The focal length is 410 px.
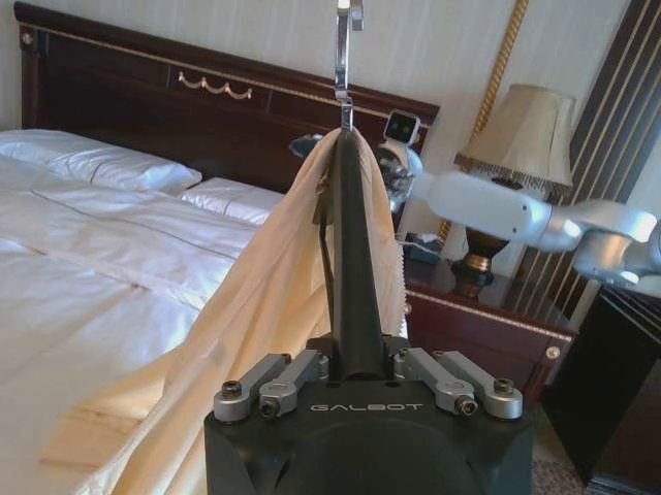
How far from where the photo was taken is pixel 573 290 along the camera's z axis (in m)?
1.856

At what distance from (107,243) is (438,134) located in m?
1.378

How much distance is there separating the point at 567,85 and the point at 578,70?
6.4 cm

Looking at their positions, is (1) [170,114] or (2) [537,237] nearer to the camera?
(2) [537,237]

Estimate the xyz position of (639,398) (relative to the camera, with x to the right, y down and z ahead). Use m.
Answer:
(1.108, 0.527, 1.457)

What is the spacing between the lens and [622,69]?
157.2 cm

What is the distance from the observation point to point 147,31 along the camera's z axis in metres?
1.838

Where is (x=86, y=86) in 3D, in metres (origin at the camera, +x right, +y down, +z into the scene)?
(-1.166, -0.791, 1.909)

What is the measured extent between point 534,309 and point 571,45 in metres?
1.057

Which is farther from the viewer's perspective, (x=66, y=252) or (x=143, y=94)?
(x=143, y=94)

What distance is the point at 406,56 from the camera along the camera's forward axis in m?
1.707

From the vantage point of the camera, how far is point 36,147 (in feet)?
5.349

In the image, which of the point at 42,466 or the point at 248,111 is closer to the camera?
the point at 42,466

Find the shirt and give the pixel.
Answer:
(263, 310)

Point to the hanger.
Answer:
(345,77)

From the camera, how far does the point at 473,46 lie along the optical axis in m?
1.659

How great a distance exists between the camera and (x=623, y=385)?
1.535 metres

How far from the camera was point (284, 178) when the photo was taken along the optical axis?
74.72 inches

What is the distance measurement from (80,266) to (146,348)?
34.8 cm
